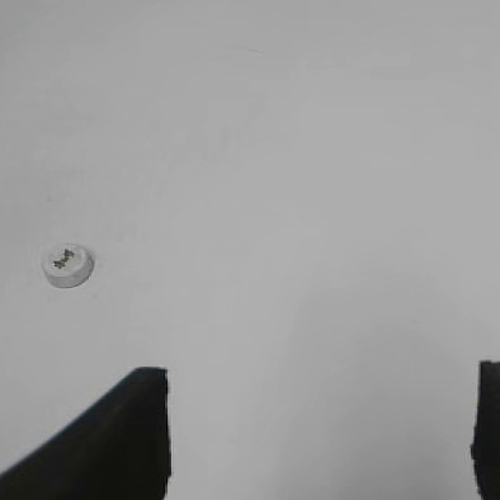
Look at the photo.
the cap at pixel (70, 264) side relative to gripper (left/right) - left
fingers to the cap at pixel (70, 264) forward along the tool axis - 29 centimeters
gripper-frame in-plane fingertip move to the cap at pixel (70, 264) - 17 centimeters left, then 9 centimeters down
